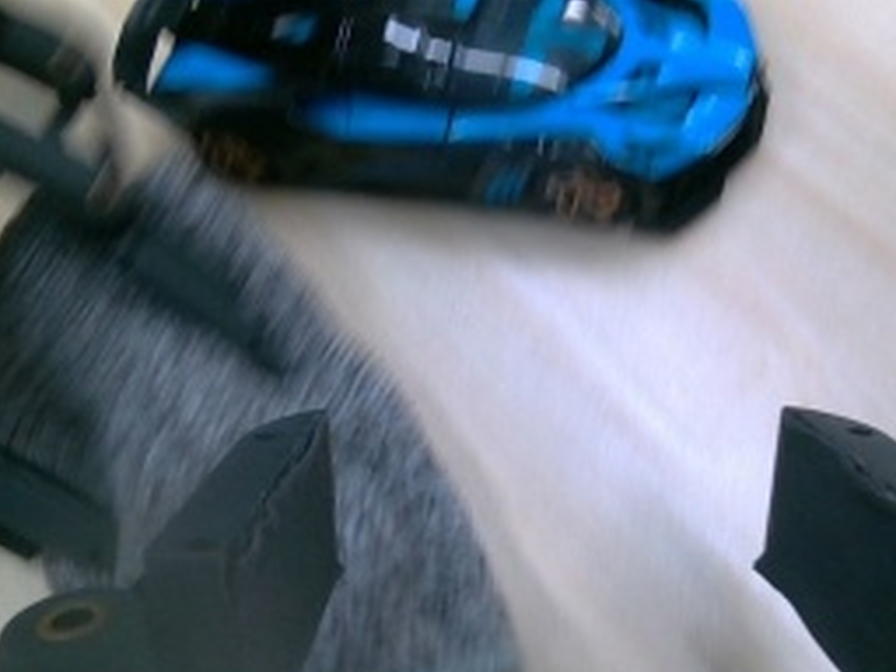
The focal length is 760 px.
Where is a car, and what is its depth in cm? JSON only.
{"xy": [554, 106], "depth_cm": 15.9}
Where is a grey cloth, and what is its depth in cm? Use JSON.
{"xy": [99, 386], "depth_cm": 15.0}
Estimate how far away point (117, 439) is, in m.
0.15
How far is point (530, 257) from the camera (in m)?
0.17
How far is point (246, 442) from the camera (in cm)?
8.9
